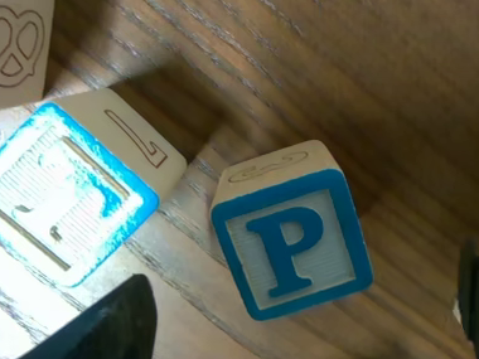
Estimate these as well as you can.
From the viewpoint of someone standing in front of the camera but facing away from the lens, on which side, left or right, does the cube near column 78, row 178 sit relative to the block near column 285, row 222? left
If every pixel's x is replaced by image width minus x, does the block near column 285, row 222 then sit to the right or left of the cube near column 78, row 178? left
